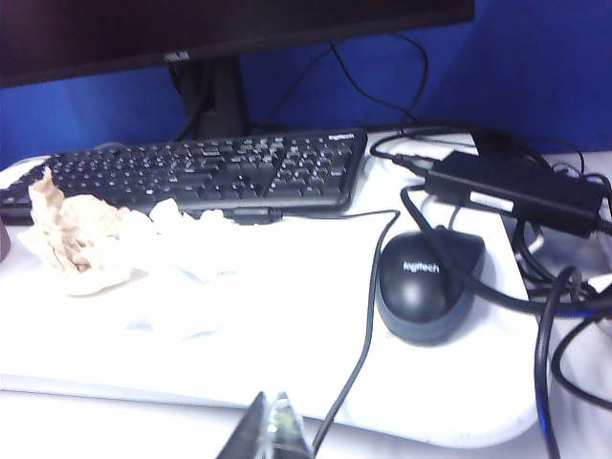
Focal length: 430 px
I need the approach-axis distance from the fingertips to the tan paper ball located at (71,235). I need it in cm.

22.9 cm.

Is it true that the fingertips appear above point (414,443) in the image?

Yes.

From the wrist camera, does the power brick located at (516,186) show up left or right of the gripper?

Right.

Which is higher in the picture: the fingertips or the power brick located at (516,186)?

The power brick located at (516,186).

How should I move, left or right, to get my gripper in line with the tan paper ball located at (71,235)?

Left.

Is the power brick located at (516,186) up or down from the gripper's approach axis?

Down.

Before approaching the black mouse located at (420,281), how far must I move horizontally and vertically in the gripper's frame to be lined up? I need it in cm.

6.6 cm to the right, then 6.9 cm down.

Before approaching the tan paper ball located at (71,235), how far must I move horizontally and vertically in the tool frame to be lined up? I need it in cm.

18.8 cm to the left, then 10.6 cm down.

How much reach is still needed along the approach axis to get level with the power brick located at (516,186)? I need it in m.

0.252 m.

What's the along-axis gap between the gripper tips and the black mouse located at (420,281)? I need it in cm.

12.8 cm.

